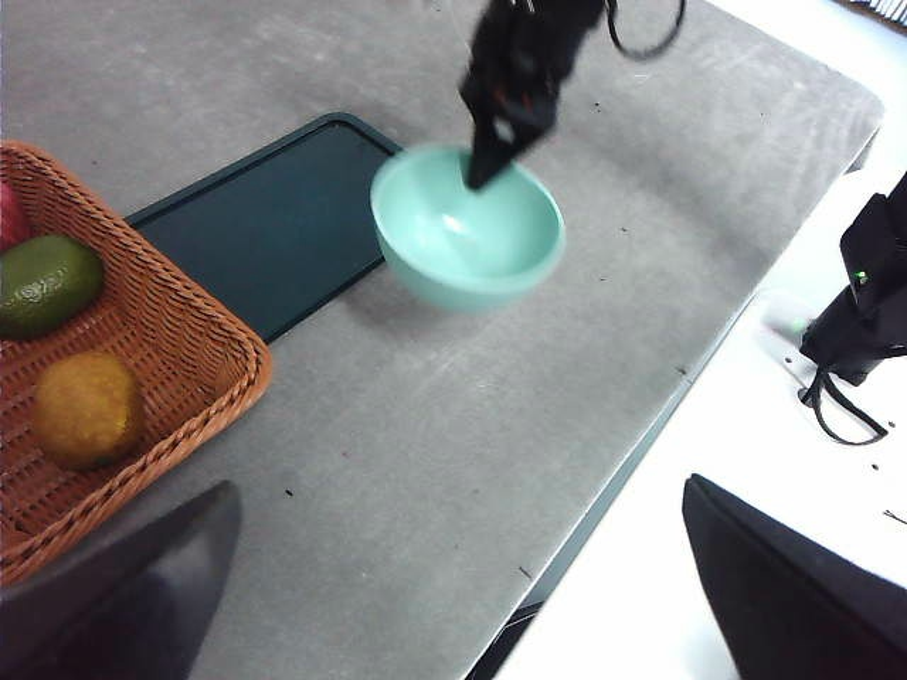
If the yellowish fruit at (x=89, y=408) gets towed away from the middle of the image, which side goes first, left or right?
left
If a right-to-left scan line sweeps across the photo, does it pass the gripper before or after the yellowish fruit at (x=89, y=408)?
before
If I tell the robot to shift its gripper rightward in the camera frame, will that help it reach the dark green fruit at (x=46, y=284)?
no
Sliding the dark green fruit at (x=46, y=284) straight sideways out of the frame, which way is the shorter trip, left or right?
left
